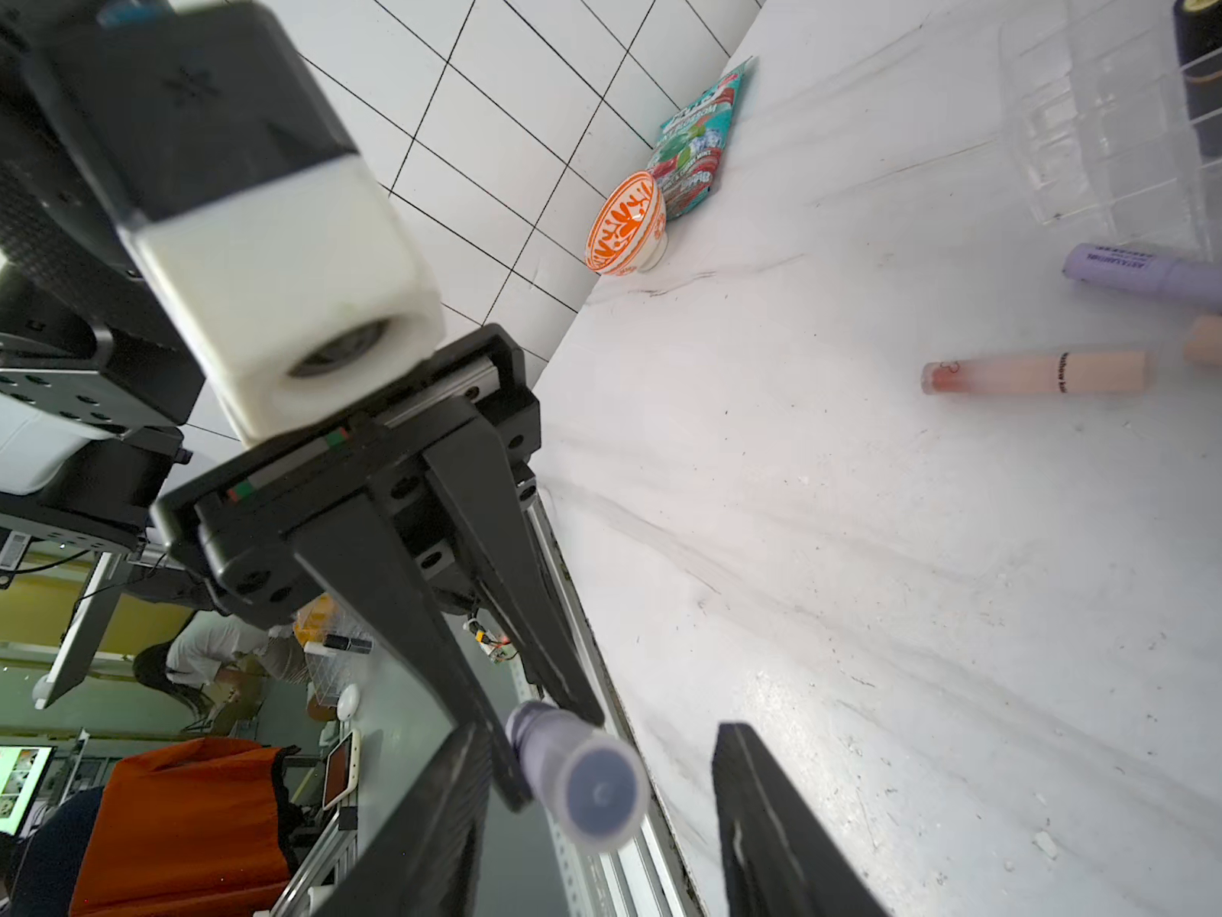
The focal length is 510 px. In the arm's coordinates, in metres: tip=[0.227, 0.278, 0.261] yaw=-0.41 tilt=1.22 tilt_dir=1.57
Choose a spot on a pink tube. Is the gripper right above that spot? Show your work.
Pink tube: pixel (1037, 373)
Spot straight below the gripper: (992, 793)
Offset right in the picture ~ 0.084 m
Offset up in the picture ~ 0.167 m
Picture right, in the arm's axes = (cos(yaw), sin(yaw)) = (cos(-0.41), sin(-0.41)) = (0.917, -0.399)
Picture up, in the arm's axes = (-sin(yaw), cos(yaw)) = (0.399, 0.917)
Move = offset right * picture right + offset up * picture up = 0.084 * (0.917, -0.399) + 0.167 * (0.399, 0.917) = (0.144, 0.120) m
New position = tip + move = (0.227, 0.278) + (0.144, 0.120) = (0.371, 0.398) m
Distance to move = sqrt(0.144**2 + 0.120**2) = 0.187 m
Lined up (within 0.02 m)? 0.187 >= 0.02, so no
